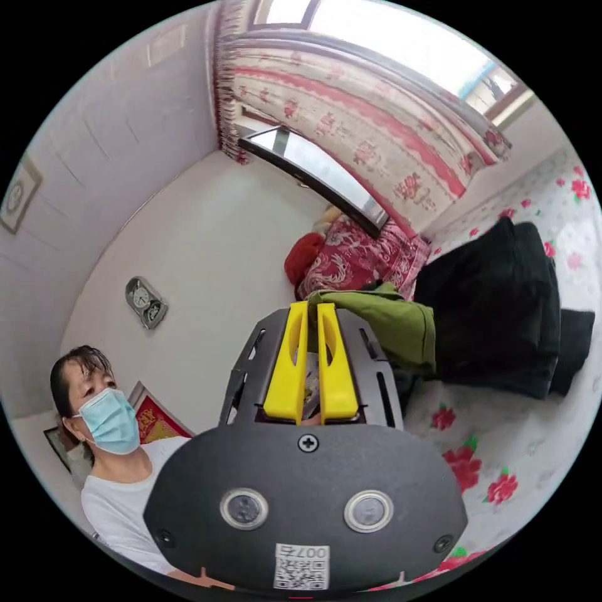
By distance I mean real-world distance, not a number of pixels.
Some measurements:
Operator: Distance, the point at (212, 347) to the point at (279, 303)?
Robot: ~0.81 meters
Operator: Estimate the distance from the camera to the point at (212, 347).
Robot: ~1.61 meters
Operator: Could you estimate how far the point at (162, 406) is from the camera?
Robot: ~1.43 meters
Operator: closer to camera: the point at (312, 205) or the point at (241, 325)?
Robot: The point at (241, 325)
